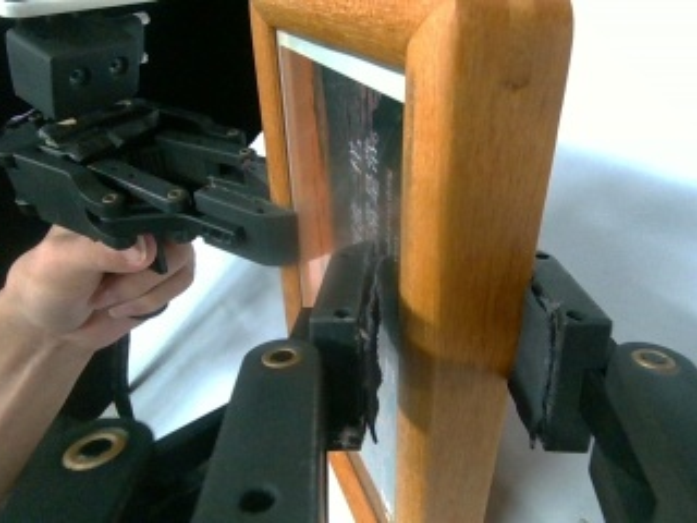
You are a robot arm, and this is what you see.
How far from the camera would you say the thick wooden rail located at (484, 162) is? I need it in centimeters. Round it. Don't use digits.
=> Seven centimetres.
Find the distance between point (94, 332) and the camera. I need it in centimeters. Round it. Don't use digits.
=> Twenty-nine centimetres.
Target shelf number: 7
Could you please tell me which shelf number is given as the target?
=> The target shelf number is 7.
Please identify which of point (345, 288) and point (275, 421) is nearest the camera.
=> Point (275, 421).
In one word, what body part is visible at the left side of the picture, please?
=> Hand
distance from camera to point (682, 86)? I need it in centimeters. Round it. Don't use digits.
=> Twenty centimetres.
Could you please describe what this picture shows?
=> Black mechanical grippers, one of them held by a person's hand on the left, are positioned around a wooden frame with a clear panel, against a white surface and a dark background.
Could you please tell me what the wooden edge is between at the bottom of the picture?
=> The wooden edge is between the two black jaws of the nearest gripper.
